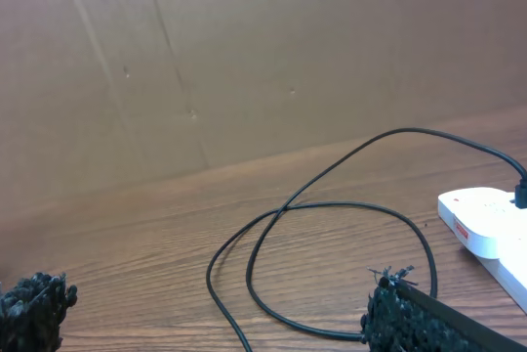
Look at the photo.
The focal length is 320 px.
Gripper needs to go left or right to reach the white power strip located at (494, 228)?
Right.
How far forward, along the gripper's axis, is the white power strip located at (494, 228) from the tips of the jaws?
0.149 m.
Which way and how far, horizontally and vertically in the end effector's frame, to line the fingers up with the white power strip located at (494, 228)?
Right 0.226 m, then down 0.078 m.
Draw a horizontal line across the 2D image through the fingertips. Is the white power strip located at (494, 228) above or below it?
Above.
